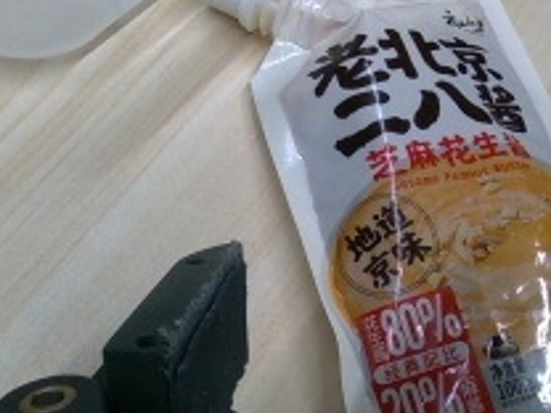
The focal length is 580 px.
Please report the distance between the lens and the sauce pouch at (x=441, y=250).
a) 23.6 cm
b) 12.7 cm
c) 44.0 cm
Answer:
b
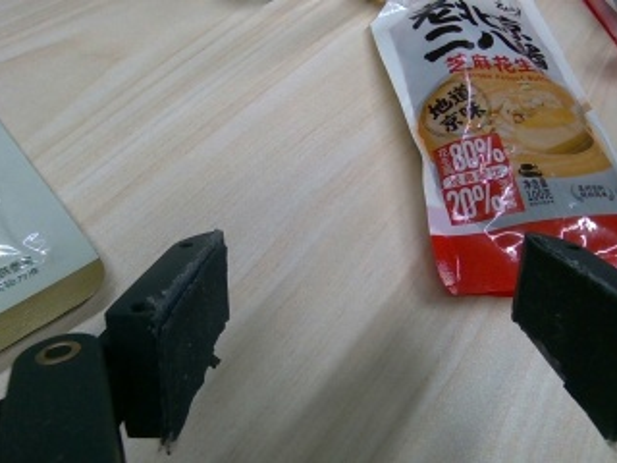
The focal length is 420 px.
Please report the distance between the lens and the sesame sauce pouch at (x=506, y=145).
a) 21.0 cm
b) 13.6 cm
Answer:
b
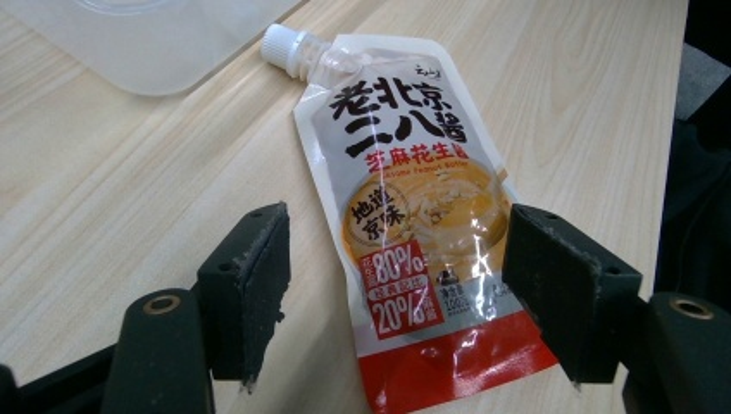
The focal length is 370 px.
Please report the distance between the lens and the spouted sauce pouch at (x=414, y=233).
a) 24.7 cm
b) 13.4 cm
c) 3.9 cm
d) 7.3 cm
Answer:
b
